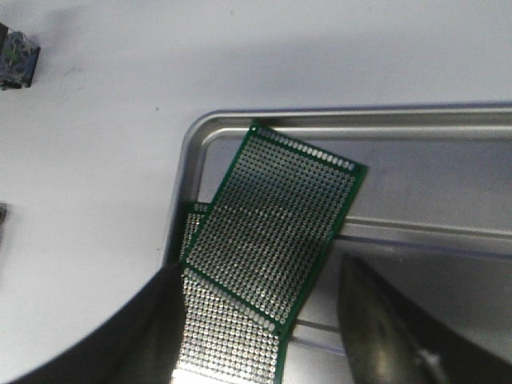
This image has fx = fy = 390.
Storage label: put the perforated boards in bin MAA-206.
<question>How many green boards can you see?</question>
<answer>Two</answer>
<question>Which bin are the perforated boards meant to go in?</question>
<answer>They should go in bin MAA-206.</answer>
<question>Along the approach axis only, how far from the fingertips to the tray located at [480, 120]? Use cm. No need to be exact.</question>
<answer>Roughly 6 centimetres ahead of the tips.</answer>
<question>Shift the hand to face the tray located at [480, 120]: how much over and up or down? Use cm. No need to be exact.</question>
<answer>Roughly 9 centimetres right and 4 centimetres up.</answer>
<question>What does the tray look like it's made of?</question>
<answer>It seems to be made of shiny, silvery metal.</answer>
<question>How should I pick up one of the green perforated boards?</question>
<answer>Hold it by its edges so you don't touch the metal pads.</answer>
